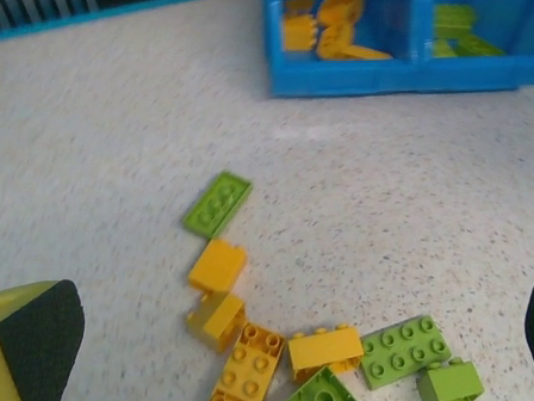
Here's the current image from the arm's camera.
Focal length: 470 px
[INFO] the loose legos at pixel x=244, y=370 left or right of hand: left
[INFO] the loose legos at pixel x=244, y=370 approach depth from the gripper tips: 0.133 m
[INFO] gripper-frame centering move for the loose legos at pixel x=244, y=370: left by 0.039 m; down by 0.203 m
